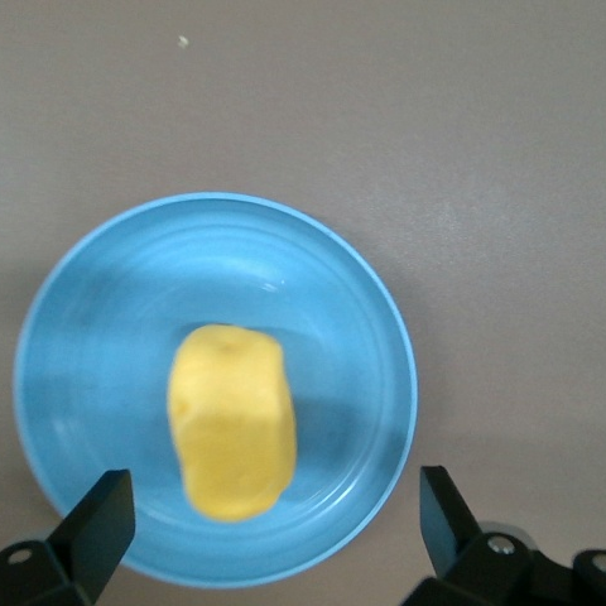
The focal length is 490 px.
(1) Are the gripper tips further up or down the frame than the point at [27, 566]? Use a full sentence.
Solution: The gripper tips are further up in the frame.
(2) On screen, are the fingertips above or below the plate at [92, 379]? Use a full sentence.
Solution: In the picture, the fingertips are below the plate at [92, 379].
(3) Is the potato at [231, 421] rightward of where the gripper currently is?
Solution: nope
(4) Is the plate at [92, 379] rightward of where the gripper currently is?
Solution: nope
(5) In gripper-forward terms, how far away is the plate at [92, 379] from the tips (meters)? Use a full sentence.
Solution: The along-axis distance from the fingertips to the plate at [92, 379] works out to 0.096 meters.
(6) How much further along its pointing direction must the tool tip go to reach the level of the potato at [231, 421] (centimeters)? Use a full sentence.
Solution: Along where the gripper points, the separation between its tips and the potato at [231, 421] is 5.4 centimeters.
